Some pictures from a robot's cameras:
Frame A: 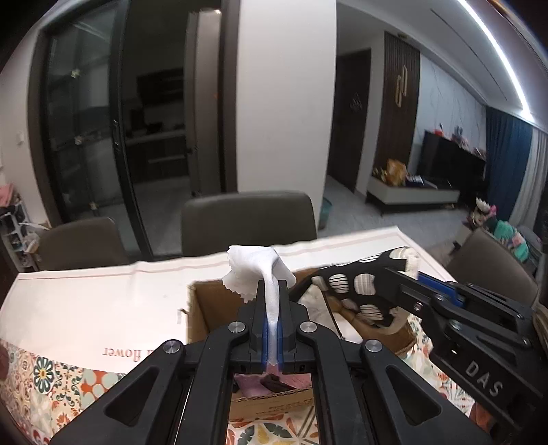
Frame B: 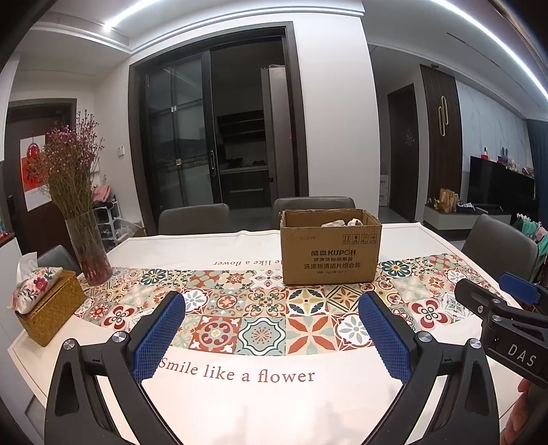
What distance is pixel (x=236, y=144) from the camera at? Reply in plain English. Somewhere near 144.7 in.
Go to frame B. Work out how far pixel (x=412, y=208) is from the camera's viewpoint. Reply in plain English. It's about 105.5 in away.
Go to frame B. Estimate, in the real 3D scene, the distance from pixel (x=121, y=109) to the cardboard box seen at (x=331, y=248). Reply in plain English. About 87.2 in.
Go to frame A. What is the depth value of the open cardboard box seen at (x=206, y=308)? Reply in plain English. Estimated at 10.4 in.
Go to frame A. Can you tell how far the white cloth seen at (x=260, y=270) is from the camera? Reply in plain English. 4.5 in, roughly.
